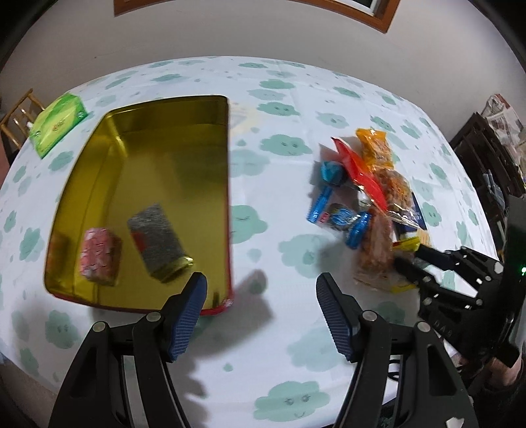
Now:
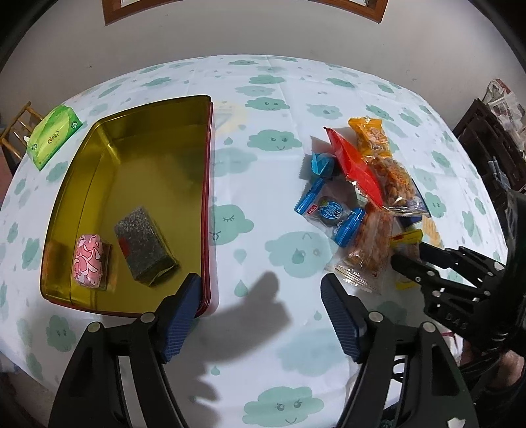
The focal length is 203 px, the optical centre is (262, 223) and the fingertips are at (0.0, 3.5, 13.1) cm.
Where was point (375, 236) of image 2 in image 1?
[381, 240]
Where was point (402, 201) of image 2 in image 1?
[400, 210]
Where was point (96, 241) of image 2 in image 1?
[106, 235]
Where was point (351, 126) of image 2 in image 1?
[358, 136]
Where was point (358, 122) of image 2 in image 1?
[365, 133]
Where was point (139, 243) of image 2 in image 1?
[157, 238]
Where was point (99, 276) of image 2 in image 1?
[108, 271]
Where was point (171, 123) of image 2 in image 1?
[185, 121]
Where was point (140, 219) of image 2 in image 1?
[157, 214]
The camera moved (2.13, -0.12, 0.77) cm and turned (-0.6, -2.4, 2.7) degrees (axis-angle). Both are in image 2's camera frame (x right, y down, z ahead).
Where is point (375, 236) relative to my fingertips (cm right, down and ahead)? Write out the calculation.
In image 1: (381, 240)
Lens distortion: too large to triangulate
Depth ~ 17.7 cm
Right of the camera ~ 11.2 cm
Down from the camera ~ 1.2 cm
From the fingertips = (right, down, depth) - fingertips = (11.2, 1.2, 17.7) - (0.0, 3.5, 13.1) = (11.2, -2.3, 4.6) cm
Between the fingers? no
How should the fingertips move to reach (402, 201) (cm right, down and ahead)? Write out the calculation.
In image 1: (400, 210)
Lens distortion: too large to triangulate
Depth ~ 18.1 cm
Right of the camera ~ 15.2 cm
Down from the camera ~ -2.4 cm
From the fingertips = (right, down, depth) - fingertips = (15.2, -2.4, 18.1) - (0.0, 3.5, 13.1) = (15.2, -5.9, 5.0) cm
Between the fingers? no
